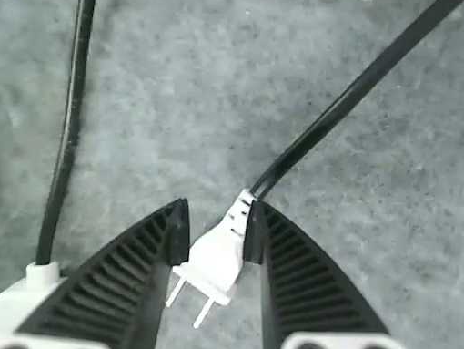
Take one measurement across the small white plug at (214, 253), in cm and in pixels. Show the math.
True size ≈ 2.1 cm
Opposite edges: (197, 239), (238, 274)
Size in pixels = √((238 − 197)² + (274 − 239)²) = 54 px
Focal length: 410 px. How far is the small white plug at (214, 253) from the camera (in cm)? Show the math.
Distance = focal length × true size / size in pixels = 410 × 2.1 / 54 = 15.9 cm
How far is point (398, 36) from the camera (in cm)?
13.8
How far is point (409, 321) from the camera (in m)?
0.152
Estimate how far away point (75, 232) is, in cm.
17.7
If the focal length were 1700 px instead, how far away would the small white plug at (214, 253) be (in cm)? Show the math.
Distance = focal length × true size / size in pixels = 1700 × 2.1 / 54 = 66.1 cm
